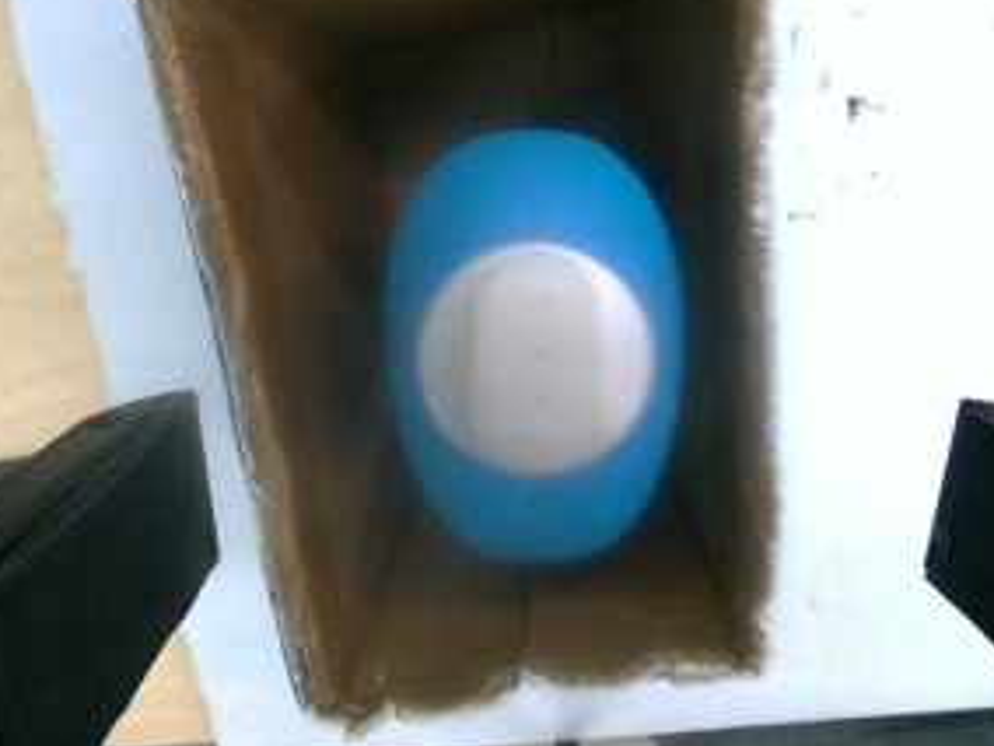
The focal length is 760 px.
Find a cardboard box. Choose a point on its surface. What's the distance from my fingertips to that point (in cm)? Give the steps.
Where the fingertips would meet: pixel (559, 446), depth ≈ 11.4 cm
Cardboard box: pixel (330, 75), depth ≈ 22.2 cm
Ahead = object depth − fingertip depth = 22.2 − 11.4 = 10.8 cm
Right of the fingertips ≈ -5.8 cm
Down from the fingertips ≈ -10.2 cm
Straight-line distance = √(ahead² + right² + down²) = √(10.8² + (-5.8)² + (-10.2)²) = 15.9 cm
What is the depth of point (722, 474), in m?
0.155
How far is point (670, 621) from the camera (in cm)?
15.9
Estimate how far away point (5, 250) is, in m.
0.326
